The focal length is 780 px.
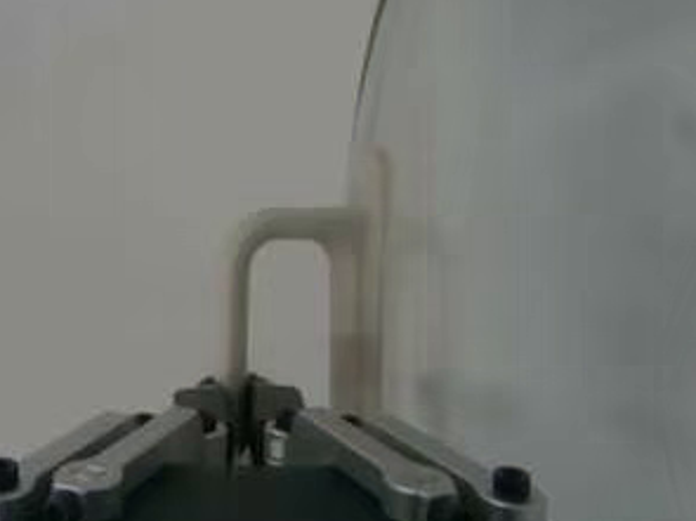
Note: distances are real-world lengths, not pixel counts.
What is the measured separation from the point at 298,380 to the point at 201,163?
153mm

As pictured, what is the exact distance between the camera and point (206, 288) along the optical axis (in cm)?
49.7

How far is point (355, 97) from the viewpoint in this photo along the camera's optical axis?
0.507m

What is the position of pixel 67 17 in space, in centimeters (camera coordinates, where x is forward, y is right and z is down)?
(46.8, -18.0, -15.6)

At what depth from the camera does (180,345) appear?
497mm

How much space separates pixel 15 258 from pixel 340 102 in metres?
0.234

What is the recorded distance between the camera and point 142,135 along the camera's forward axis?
483 millimetres

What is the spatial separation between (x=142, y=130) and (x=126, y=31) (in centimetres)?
6.5

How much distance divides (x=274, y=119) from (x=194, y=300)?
0.128 meters

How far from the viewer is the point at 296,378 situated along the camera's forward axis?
1.673ft

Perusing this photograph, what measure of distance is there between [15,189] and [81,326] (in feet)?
0.323

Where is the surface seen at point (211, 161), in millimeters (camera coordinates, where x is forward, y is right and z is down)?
(492, -89, -64)

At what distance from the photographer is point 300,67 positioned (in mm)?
497

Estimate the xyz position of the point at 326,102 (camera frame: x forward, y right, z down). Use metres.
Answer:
(0.502, -0.015, -0.102)

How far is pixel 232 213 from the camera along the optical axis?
1.630 feet

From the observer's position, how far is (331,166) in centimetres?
50.6

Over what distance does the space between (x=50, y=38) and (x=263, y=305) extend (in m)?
0.221

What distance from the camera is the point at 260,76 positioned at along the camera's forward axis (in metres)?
0.493
